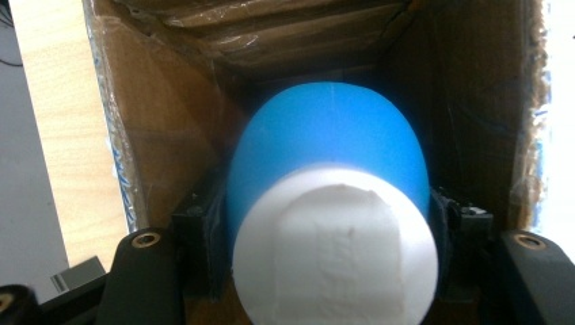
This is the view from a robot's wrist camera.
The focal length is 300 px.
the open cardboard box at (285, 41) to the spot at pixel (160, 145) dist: 8.0 cm.
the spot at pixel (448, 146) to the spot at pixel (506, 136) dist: 1.4 cm.
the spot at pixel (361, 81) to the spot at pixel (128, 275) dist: 19.7 cm.
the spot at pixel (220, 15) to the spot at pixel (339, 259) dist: 9.1 cm.
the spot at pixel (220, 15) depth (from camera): 10.4 cm.
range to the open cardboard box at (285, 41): 14.0 cm.
